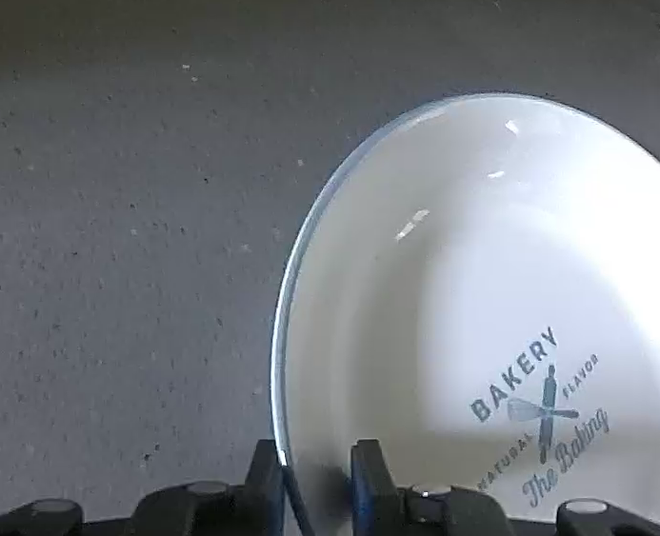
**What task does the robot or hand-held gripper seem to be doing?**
It seems to be grasping a white dish by its rim, either to pick it up or to set it down.

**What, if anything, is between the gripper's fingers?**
The rim of a white dish

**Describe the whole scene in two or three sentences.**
A glossy white dish with a blue-grey rim sits on a grey speckled surface, partly cut off by the right side of the photo. Its inside is printed with lettering such as "BAKERY" and "The Baking" around crossed utensils. Black gripper fingers reach in from the bottom edge, on either side of the dish's rim.

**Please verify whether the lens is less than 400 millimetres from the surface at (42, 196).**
Yes

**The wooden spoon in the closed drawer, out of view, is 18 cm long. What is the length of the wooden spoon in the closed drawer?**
The wooden spoon is 18 cm long.

